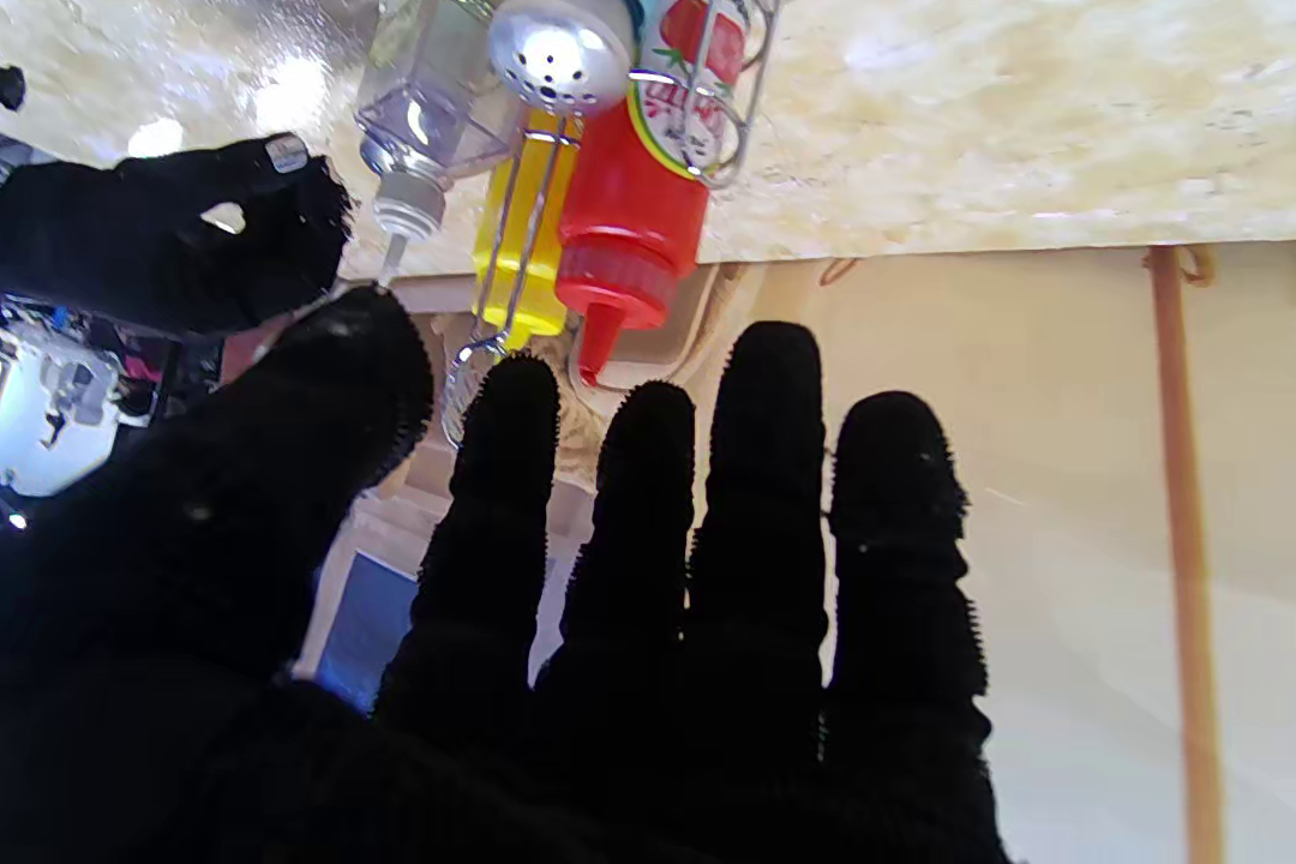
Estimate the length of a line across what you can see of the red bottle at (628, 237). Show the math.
Actual span ≈ 6.7 cm
Edges: (605, 364), (645, 147)
Span in the image = sqrt((645 - 605)^2 + (364 - 147)^2) = 221 px
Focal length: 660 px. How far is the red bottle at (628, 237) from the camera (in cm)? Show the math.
Distance = focal length * actual span / span in the image = 660 * 6.7 / 221 = 20.0 cm
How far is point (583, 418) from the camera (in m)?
0.54
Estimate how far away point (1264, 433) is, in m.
0.31
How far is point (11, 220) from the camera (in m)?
0.25
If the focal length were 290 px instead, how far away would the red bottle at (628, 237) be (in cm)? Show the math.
Distance = focal length * actual span / span in the image = 290 * 6.7 / 221 = 8.8 cm
